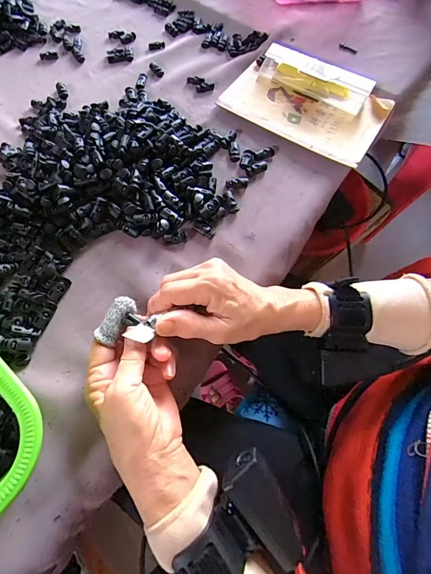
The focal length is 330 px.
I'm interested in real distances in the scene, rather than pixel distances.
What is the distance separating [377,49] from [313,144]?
24.4 cm

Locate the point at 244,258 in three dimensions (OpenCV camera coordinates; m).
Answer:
(0.031, -0.035, 0.371)

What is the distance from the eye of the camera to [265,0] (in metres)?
0.510

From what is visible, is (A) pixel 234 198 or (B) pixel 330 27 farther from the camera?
(B) pixel 330 27

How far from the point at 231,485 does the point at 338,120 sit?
44.4 cm

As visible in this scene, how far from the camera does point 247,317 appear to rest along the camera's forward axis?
29.7 cm

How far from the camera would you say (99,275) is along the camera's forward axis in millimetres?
344

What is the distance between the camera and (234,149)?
412mm

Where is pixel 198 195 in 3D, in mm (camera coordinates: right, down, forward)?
(-20, -105, 360)

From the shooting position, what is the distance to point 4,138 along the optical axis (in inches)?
14.99

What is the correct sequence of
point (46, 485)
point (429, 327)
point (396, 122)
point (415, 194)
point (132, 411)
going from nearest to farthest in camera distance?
point (132, 411) → point (46, 485) → point (429, 327) → point (396, 122) → point (415, 194)

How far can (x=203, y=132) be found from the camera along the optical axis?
1.369 feet

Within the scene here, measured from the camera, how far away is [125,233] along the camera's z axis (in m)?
0.359

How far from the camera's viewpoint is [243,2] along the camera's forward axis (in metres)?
0.511

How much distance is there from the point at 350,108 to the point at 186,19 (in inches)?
12.57

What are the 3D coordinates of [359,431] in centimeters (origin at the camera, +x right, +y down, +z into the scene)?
(13.2, 13.0, 35.2)

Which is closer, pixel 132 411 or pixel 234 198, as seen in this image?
pixel 132 411

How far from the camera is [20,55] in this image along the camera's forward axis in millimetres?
438

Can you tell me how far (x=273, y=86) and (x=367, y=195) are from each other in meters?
0.310

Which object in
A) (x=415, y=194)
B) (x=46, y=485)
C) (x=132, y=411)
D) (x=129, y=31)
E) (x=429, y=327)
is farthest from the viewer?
(x=415, y=194)

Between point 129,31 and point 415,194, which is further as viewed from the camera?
point 415,194

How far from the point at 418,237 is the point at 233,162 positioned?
0.941m

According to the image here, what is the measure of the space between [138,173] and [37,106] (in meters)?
0.210
